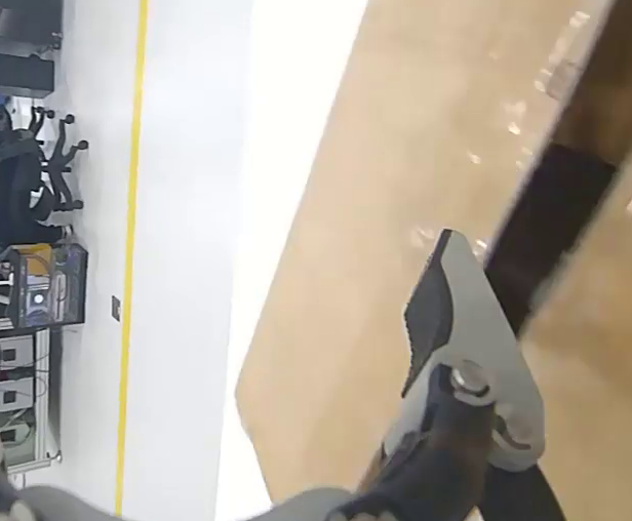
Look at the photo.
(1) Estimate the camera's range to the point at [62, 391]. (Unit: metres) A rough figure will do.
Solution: 3.2 metres
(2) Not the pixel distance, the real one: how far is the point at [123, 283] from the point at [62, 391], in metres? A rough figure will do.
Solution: 1.4 metres
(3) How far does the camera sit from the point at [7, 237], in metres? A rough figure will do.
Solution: 2.7 metres
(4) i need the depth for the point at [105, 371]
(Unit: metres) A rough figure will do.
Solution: 2.6 metres
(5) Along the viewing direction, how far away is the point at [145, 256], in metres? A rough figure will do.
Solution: 2.2 metres
